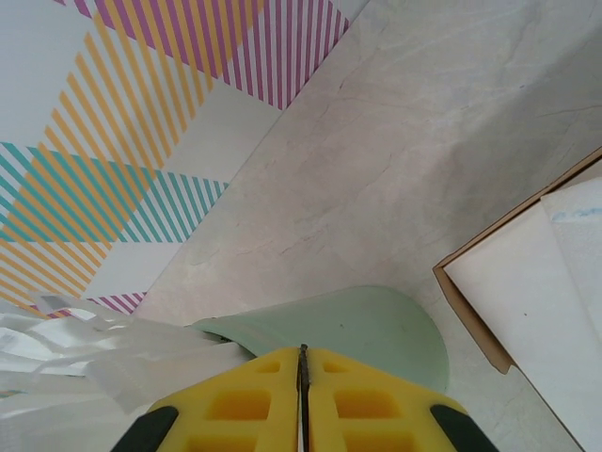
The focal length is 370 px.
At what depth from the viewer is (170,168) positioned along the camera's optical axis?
0.302m

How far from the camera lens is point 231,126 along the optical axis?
1.002ft

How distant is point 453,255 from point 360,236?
0.091 metres

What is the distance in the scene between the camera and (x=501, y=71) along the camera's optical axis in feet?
0.757

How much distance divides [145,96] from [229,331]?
0.178 metres

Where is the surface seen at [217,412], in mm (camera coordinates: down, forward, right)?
(34, 68, -14)

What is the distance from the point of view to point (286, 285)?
32.0 cm

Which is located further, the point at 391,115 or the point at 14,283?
the point at 14,283

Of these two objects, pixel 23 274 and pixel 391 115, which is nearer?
pixel 391 115

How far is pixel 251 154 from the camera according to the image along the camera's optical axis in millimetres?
346

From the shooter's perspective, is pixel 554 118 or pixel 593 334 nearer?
pixel 593 334

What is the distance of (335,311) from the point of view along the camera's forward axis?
191 mm

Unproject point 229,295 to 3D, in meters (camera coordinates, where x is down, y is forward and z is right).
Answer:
(0.066, 0.357, -0.064)

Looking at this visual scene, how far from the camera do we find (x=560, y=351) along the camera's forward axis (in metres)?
0.178

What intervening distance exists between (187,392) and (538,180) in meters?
0.230

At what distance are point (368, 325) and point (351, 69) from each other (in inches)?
7.92

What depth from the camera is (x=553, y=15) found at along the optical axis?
21.6cm

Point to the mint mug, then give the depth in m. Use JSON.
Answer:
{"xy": [357, 325], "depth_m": 0.187}
